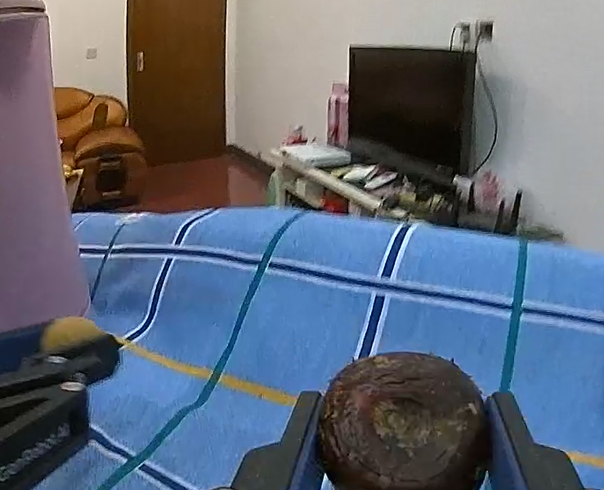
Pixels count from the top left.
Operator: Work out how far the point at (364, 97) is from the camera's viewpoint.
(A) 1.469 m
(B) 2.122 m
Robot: (B)
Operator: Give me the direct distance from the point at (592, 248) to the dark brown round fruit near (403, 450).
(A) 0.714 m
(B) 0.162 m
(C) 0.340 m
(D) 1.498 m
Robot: (D)
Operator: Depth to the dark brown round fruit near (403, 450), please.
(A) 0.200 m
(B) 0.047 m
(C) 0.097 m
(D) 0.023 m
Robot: (C)
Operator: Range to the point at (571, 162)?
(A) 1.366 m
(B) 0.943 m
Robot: (A)
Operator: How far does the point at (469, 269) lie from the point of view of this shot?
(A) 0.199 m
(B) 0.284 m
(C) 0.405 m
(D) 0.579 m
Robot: (B)
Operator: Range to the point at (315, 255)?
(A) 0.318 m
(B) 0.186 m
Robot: (A)
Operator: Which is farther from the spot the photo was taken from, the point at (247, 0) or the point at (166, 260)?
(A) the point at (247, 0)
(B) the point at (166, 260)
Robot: (A)
